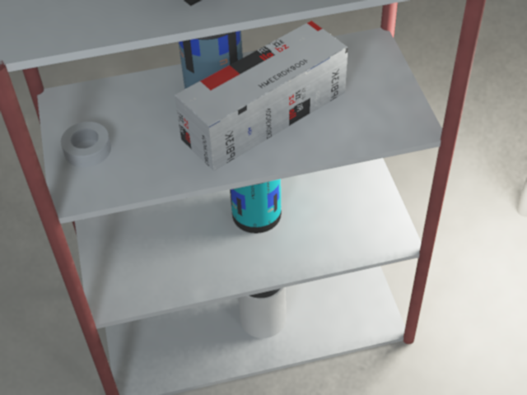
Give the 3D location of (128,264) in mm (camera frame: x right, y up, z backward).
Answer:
(-182, -91, -1148)

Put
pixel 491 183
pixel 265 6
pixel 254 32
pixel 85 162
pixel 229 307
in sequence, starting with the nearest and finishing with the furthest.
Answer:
1. pixel 265 6
2. pixel 85 162
3. pixel 229 307
4. pixel 491 183
5. pixel 254 32

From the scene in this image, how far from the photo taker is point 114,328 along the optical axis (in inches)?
52.74

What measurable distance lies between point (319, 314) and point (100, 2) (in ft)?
2.295

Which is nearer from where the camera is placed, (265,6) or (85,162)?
(265,6)

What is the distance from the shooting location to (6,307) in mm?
1382

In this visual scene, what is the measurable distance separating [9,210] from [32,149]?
726 millimetres

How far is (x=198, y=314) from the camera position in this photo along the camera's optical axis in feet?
4.434

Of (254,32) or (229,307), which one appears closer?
(229,307)

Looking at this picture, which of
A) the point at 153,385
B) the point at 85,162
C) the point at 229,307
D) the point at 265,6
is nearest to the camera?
the point at 265,6

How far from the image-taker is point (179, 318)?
4.425 feet

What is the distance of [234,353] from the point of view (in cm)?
130.5

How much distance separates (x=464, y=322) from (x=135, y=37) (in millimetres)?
793

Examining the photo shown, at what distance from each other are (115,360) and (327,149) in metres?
0.541

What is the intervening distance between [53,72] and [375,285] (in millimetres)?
822

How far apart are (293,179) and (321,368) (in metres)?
0.296

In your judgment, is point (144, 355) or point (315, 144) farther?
point (144, 355)

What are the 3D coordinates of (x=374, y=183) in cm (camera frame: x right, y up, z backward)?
(16.0, 2.1, -122.9)

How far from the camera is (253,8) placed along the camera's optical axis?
2.597ft

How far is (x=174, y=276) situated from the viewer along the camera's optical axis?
1134mm

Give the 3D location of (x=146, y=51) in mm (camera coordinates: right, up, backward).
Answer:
(-247, 307, -1782)

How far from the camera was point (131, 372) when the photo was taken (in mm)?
1289

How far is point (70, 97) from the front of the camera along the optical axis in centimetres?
104.2
